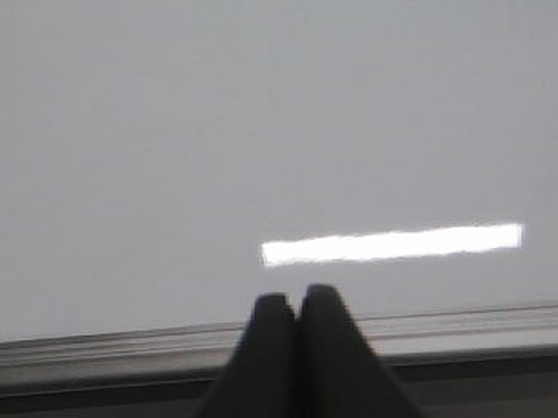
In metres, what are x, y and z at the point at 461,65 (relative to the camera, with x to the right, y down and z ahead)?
(0.079, -0.061, 0.329)

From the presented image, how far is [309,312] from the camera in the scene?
107 millimetres

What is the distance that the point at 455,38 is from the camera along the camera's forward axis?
33.0 centimetres

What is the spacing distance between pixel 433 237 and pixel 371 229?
0.026 meters

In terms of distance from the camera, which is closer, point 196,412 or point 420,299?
point 196,412

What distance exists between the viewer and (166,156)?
1.104 feet

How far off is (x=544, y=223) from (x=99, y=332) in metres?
0.189

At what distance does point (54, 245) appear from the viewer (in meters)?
0.337

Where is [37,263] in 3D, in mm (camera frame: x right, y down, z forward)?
(-102, 22, 337)

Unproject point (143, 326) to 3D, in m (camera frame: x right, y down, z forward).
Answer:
(-0.056, 0.048, 0.330)

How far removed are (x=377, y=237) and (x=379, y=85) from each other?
6.5cm

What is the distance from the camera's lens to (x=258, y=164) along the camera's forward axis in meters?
0.333

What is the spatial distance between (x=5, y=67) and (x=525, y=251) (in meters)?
0.238

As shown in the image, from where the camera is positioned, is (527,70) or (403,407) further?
(527,70)

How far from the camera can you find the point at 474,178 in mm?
325

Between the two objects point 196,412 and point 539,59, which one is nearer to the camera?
point 196,412

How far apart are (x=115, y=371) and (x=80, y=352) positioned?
0.017m

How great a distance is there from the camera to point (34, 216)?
0.339 metres

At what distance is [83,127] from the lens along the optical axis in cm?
34.1

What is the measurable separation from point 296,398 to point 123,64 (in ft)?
0.899

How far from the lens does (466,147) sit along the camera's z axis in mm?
326
